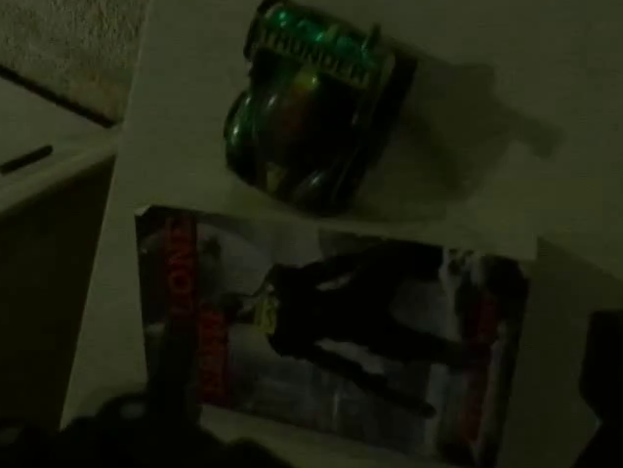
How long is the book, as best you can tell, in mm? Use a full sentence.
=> At full length, the book measures close to 170 mm.
